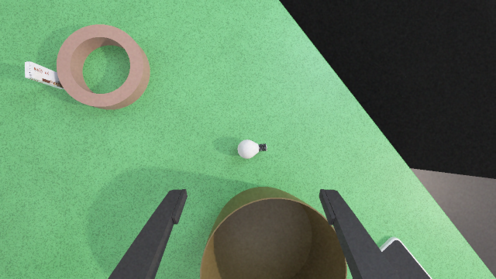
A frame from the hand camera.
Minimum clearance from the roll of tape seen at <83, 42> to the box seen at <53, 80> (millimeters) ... 6
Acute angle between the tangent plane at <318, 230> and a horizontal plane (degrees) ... 86
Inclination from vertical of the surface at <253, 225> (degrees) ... 90
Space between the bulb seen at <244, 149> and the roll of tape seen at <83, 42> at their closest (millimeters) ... 156
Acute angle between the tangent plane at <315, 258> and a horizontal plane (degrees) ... 85
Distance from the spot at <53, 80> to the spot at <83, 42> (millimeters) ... 63
